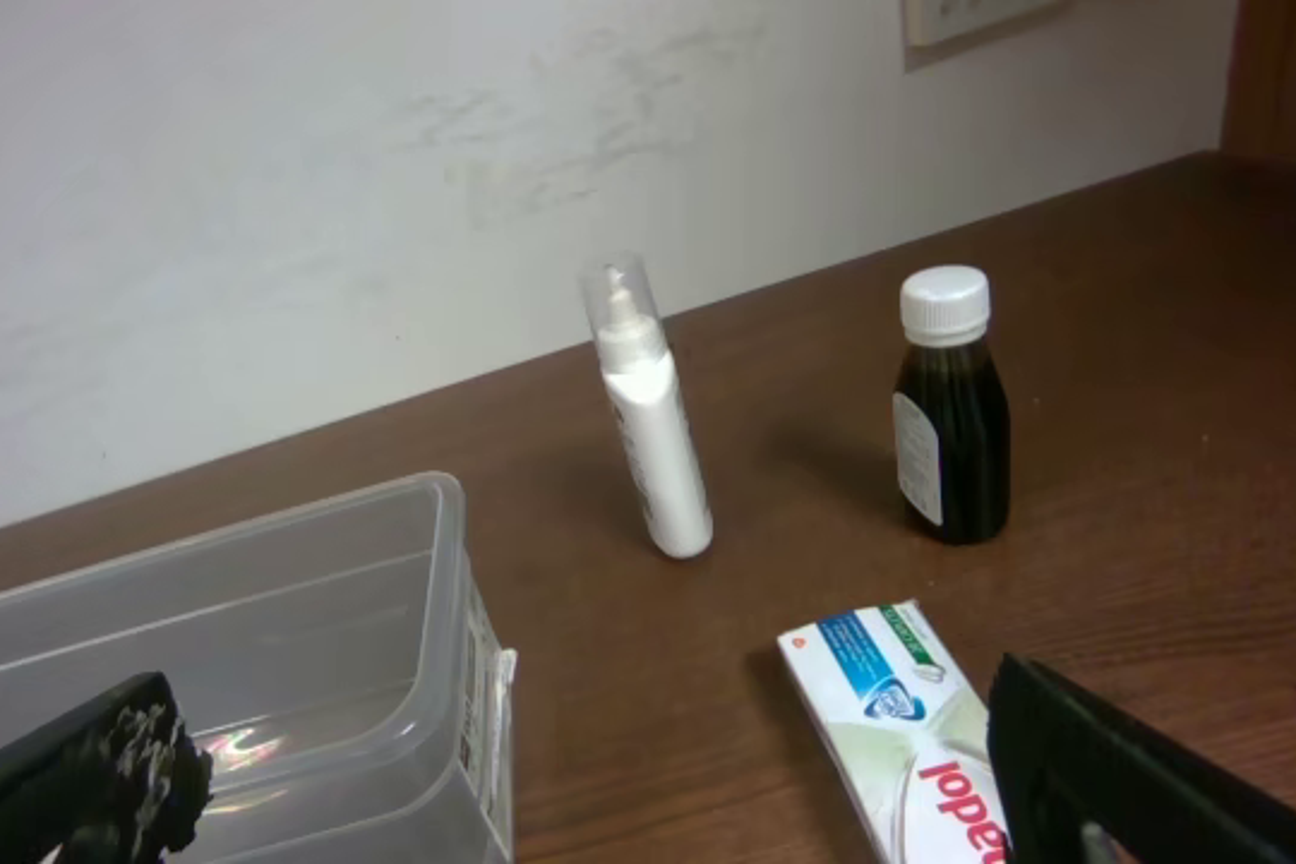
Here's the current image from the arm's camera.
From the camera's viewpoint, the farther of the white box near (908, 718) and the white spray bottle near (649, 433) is the white spray bottle.
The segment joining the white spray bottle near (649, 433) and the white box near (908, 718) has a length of 15 centimetres.
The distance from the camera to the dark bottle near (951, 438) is 30 centimetres.
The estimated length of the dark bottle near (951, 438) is 12 centimetres.
